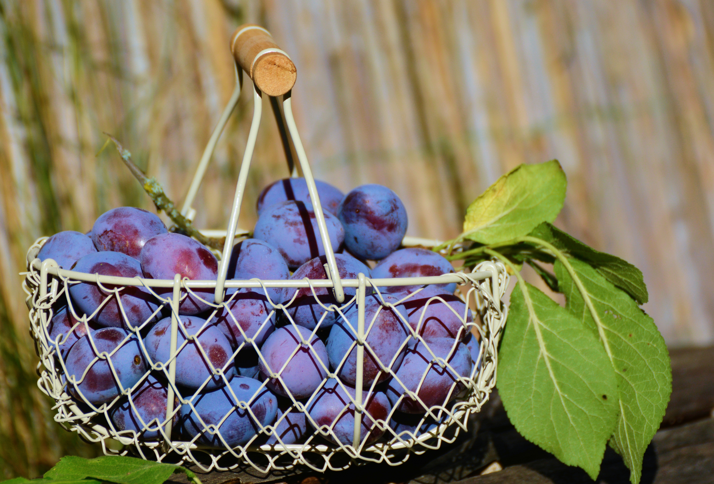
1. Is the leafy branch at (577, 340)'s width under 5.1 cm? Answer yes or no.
no
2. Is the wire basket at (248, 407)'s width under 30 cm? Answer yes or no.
yes
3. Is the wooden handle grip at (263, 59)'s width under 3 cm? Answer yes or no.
yes
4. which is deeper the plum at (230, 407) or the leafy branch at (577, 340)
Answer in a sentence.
Looking at the plum at (230, 407) and the leafy branch at (577, 340), the one further back is the leafy branch.
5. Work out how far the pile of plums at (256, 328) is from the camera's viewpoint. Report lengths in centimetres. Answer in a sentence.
The pile of plums at (256, 328) is at a depth of 25.3 cm.
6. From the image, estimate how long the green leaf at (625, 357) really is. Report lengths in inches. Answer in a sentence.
The span of the green leaf at (625, 357) along its longest direction is 4.3 in.
